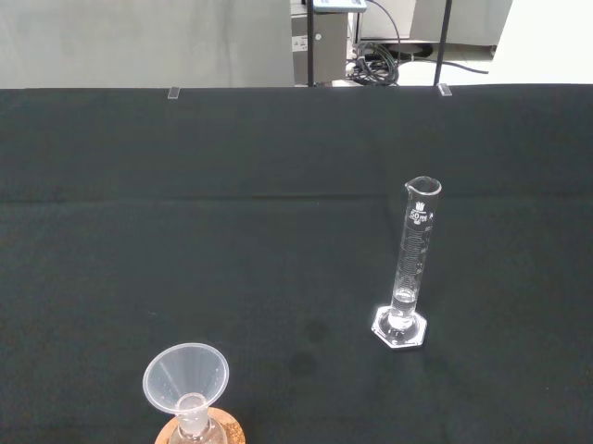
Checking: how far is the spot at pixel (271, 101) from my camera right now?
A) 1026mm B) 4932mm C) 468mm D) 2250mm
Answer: A
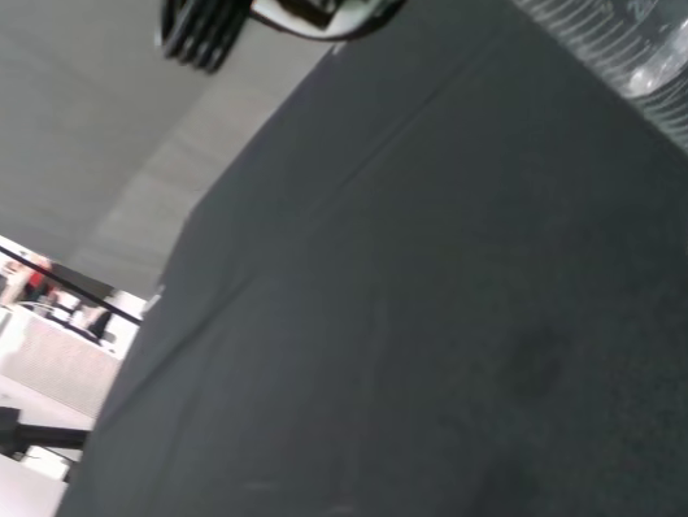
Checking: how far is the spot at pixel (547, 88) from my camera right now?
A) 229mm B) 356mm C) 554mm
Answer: B
